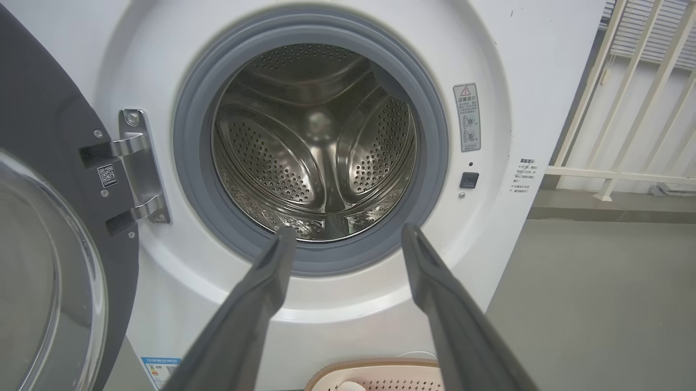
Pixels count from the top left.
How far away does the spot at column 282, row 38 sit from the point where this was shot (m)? Around 0.260 m.
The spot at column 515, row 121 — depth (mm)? Around 307 mm.
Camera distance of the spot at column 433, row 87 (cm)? Around 30.1 cm.
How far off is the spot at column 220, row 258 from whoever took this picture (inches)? Around 14.6 in.
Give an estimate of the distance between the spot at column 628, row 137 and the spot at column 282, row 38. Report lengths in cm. Around 195.6 cm.
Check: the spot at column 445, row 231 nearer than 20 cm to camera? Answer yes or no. No.
